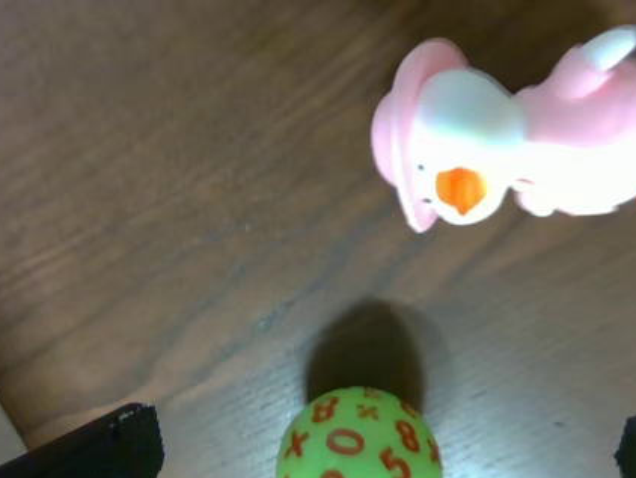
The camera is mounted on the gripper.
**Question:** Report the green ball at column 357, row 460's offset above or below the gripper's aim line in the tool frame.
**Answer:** It's 2.4 inches down in the gripper's frame.

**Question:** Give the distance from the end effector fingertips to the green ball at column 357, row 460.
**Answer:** About 3.3 inches straight-line.

